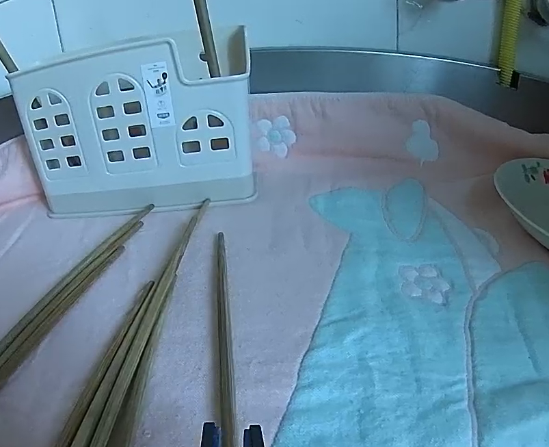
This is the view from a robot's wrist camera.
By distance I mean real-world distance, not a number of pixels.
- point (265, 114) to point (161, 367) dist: 27 cm
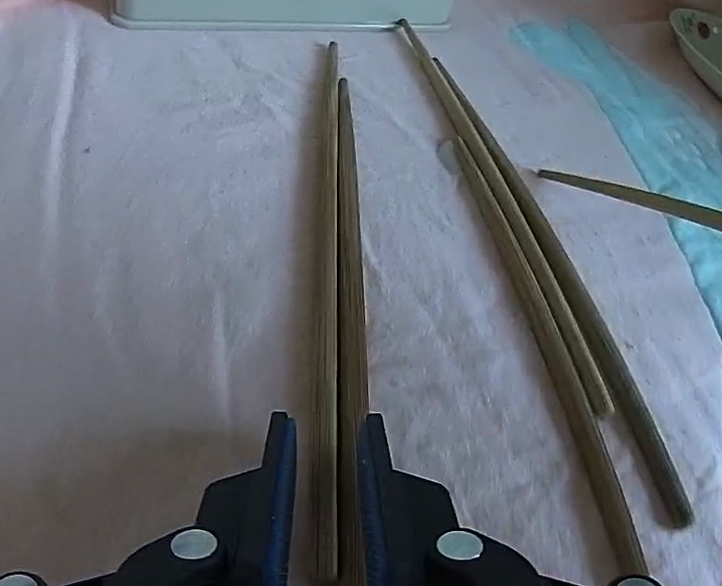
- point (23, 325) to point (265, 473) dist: 9 cm
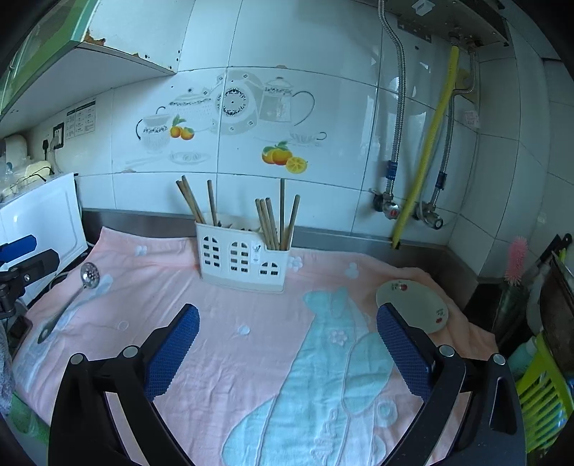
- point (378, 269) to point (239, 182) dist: 39 cm
